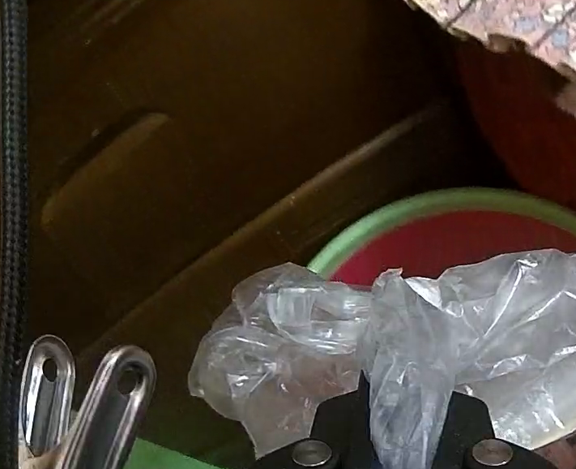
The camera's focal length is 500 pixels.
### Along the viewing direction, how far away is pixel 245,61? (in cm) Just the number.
24.6

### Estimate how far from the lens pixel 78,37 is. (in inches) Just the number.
8.2

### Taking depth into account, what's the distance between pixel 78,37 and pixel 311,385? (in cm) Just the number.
18.8

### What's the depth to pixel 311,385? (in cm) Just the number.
12.7

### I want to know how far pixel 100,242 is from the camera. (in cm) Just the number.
29.0

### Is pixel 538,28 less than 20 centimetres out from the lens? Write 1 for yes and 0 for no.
1

